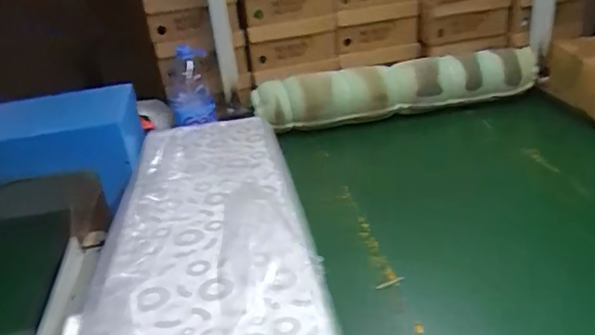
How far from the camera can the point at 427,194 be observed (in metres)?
1.18

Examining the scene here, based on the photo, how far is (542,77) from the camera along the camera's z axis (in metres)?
1.59

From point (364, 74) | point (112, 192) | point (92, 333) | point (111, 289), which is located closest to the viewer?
point (92, 333)

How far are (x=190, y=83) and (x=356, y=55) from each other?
0.65m

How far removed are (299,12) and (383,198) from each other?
63.5 cm

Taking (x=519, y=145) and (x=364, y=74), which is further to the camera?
(x=364, y=74)

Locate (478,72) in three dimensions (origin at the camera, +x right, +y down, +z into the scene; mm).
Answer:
(514, -269, 1499)

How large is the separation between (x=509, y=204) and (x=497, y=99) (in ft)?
1.80

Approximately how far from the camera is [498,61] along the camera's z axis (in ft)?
5.04

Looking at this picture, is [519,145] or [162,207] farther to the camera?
[519,145]

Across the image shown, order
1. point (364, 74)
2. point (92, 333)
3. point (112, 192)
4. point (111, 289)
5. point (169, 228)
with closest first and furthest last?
point (92, 333)
point (111, 289)
point (169, 228)
point (112, 192)
point (364, 74)

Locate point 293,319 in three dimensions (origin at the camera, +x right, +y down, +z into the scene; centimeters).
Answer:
(-0.6, 19.0, 66.0)

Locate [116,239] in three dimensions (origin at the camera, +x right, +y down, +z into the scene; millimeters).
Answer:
(-294, 117, 857)

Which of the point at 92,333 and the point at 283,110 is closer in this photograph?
the point at 92,333

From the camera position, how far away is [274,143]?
3.763 ft

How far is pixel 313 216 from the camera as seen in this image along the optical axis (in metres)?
1.04

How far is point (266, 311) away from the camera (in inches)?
26.42

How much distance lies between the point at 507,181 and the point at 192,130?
2.411 ft

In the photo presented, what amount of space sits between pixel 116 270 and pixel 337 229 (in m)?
0.40

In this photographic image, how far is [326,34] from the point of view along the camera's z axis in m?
1.54

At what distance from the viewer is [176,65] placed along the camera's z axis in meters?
1.27

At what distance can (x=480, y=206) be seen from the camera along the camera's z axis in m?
1.18

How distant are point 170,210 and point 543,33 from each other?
1279 millimetres
